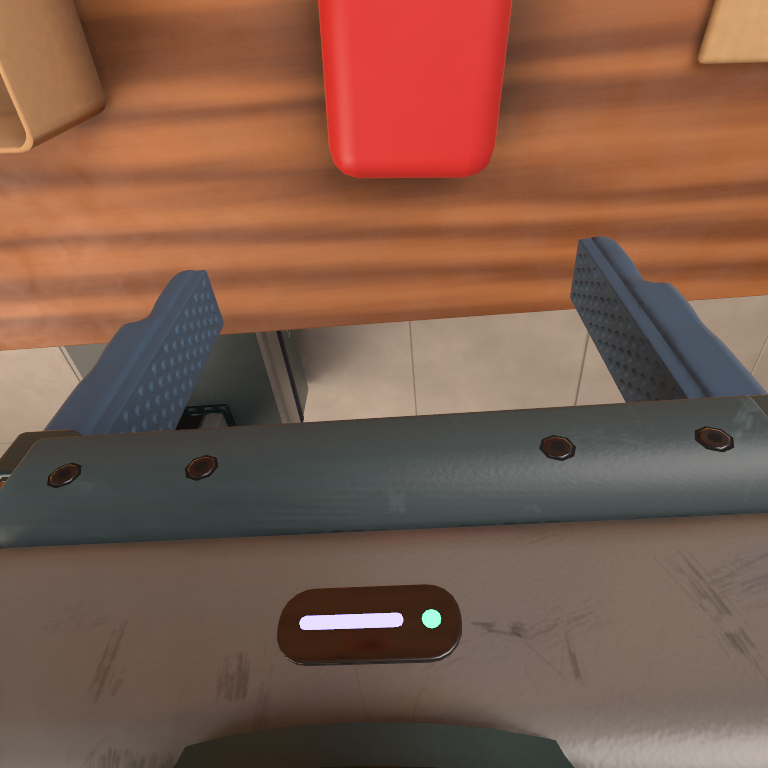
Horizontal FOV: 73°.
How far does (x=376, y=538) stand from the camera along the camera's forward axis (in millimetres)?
63

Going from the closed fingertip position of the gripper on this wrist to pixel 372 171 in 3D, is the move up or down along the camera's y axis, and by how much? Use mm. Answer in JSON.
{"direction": "up", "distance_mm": 95}

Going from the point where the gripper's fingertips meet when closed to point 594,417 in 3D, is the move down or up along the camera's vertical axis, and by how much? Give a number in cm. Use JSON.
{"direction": "down", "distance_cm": 3.6}

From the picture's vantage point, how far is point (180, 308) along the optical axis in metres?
0.14

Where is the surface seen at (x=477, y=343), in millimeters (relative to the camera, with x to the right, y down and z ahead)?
(241, -104, 1336)

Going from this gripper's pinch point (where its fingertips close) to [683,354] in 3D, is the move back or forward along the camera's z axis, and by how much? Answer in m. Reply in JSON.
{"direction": "back", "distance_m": 0.057}

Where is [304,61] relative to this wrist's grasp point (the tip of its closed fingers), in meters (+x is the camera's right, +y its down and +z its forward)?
(-0.050, -0.163, 0.151)

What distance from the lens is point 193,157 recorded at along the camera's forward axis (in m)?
0.35

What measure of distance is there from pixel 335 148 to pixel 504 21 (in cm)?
10.8

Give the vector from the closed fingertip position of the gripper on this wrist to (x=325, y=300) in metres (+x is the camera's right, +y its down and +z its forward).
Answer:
(-0.049, -0.036, 0.255)

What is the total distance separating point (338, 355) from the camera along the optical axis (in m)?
1.37

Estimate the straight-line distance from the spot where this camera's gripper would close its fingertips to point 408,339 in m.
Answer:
1.17

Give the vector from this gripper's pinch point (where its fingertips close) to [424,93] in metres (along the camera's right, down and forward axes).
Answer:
(0.020, -0.124, 0.117)

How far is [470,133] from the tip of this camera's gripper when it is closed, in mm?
175

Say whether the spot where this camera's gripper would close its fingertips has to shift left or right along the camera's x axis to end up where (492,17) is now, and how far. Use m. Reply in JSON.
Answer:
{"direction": "right", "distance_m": 0.052}

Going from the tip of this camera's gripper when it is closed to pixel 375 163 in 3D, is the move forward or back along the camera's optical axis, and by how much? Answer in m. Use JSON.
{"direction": "forward", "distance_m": 0.141}

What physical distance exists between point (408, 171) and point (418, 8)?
79mm

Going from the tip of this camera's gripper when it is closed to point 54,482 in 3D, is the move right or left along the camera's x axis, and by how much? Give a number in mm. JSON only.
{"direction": "left", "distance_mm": 50}

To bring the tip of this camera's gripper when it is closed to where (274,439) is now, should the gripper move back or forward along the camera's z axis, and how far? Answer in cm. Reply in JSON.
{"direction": "back", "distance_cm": 8.3}

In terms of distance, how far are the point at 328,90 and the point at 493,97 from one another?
9.0 centimetres
